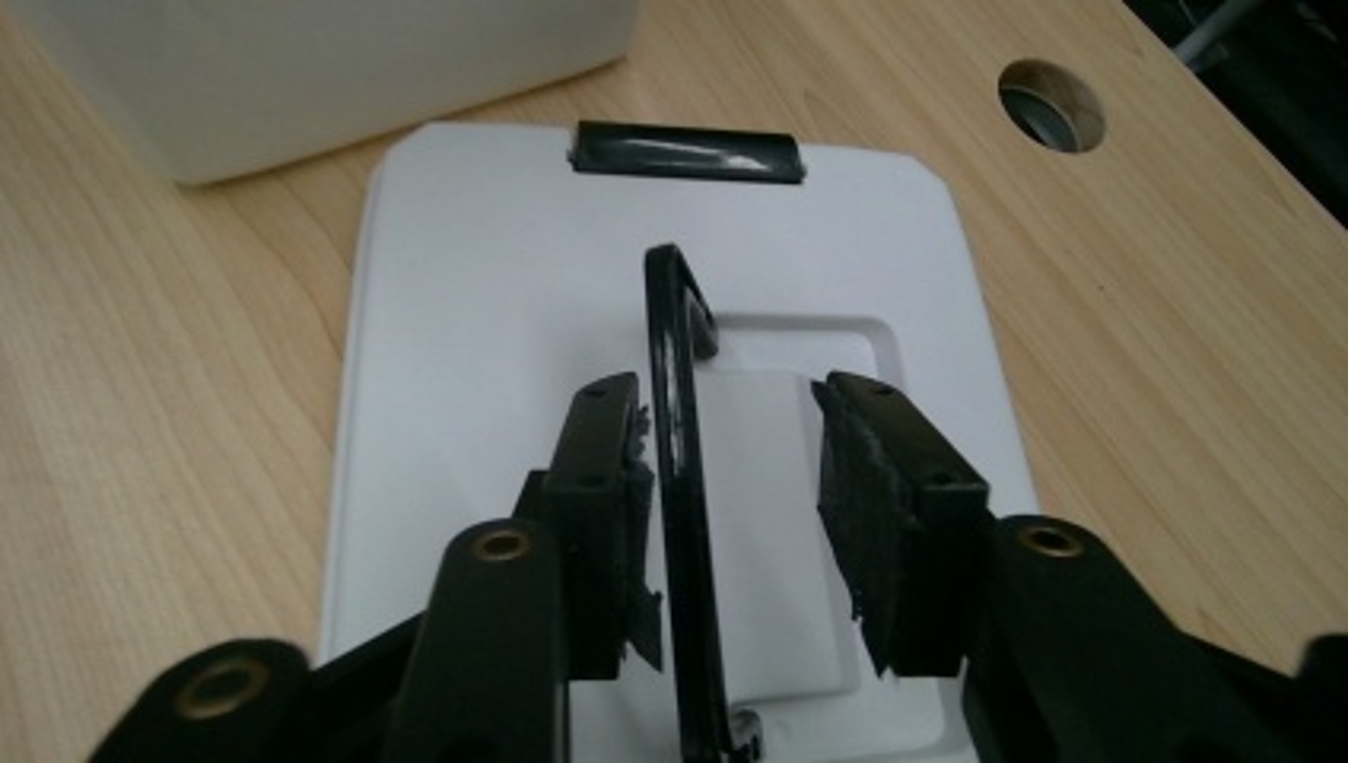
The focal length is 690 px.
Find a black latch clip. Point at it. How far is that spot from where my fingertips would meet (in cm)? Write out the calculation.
Where the fingertips would meet: pixel (727, 421), depth: about 11.2 cm
Black latch clip: pixel (685, 154), depth: about 19.9 cm
Forward = object depth - fingertip depth = 19.9 - 11.2 = 8.7 cm
Right of the fingertips: about -0.5 cm
Down from the fingertips: about -7.2 cm
Distance = sqrt(forward^2 + right^2 + down^2) = sqrt(8.7^2 + (-0.5)^2 + (-7.2)^2) = 11.3 cm
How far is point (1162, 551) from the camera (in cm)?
21.5
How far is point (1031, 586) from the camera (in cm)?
6.4
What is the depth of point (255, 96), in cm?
17.3
